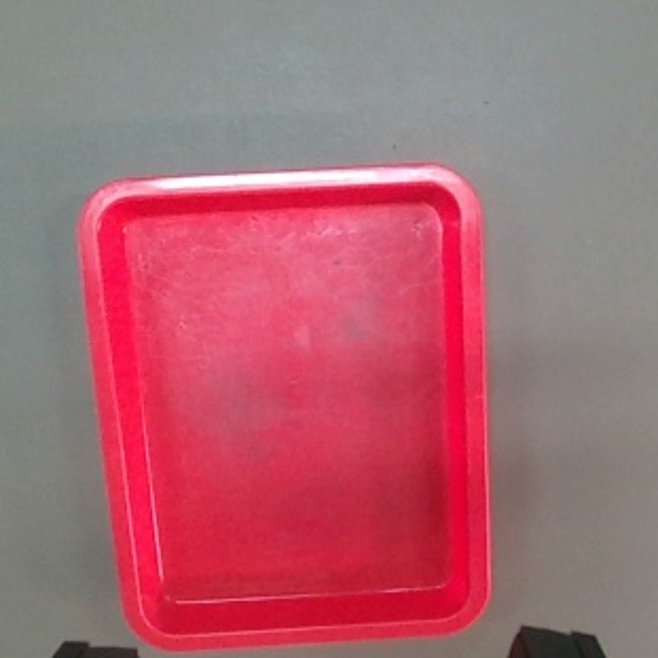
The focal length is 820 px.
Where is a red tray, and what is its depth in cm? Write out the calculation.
Position in the image: (286, 320)
Opposite edges: (277, 174), (301, 639)
Span in pixels = √((301 − 277)² + (639 − 174)²) = 466 px
True span ≈ 32.7 cm
Depth = focal length × true span ÷ span in pixels = 820 × 32.7 ÷ 466 = 57.5 cm
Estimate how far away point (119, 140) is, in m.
0.548
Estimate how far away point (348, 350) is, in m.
0.579
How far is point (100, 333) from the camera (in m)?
0.544
